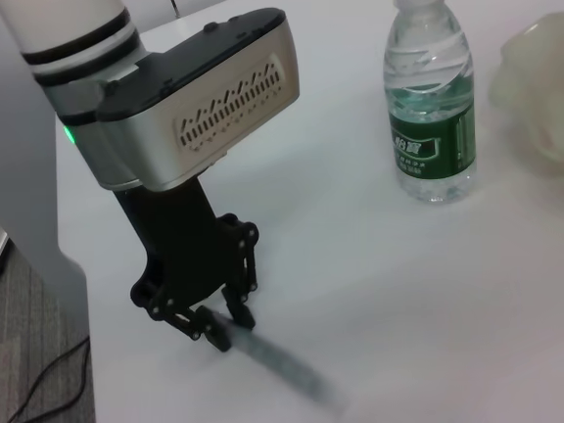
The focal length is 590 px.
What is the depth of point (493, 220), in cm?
44.0
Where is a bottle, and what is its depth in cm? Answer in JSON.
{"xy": [432, 101], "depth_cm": 40.4}
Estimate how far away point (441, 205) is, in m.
0.464
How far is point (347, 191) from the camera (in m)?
0.503
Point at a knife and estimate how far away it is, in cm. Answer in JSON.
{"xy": [275, 361], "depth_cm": 39.9}
